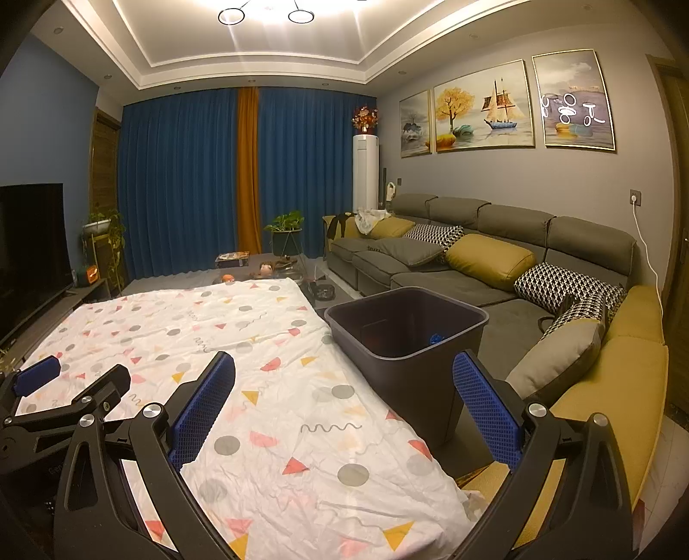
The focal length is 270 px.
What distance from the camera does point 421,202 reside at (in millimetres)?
2566

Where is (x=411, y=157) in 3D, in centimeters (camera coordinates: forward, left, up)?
(286.9, -81.5, 148.0)

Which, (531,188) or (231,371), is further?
(531,188)

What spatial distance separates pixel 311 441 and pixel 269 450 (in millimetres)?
49

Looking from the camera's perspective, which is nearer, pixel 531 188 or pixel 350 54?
pixel 531 188

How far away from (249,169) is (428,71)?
97.17 inches

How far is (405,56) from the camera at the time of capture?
76.85 inches

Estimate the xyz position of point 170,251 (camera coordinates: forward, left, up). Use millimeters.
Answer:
(2858, 2182, 380)

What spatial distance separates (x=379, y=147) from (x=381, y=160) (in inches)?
7.95

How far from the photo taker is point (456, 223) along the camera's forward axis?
2101 millimetres

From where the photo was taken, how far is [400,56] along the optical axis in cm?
201.5

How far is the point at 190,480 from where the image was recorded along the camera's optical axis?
18.4 centimetres

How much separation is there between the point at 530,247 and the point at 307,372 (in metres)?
1.74

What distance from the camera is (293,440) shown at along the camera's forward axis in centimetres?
26.0

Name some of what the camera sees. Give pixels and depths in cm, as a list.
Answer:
- bin (409, 344): 58.4 cm
- grey sofa (459, 288): 145.8 cm

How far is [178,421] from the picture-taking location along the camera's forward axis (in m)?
0.06

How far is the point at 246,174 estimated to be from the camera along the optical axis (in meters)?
2.99
